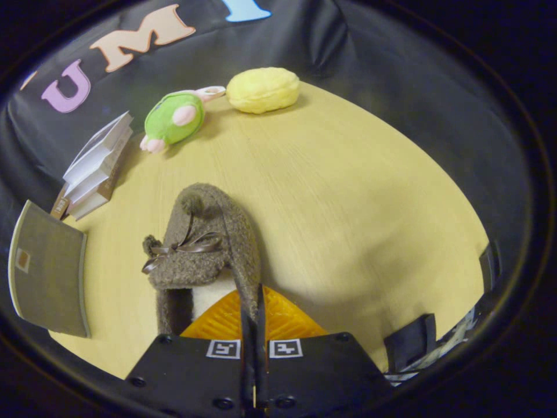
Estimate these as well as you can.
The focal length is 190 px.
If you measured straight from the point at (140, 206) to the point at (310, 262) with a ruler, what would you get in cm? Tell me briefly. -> About 29.3cm, straight-line.
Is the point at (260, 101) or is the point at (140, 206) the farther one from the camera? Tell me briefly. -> The point at (260, 101), by depth.
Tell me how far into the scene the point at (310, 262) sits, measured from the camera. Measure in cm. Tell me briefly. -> Roughly 18.8cm.
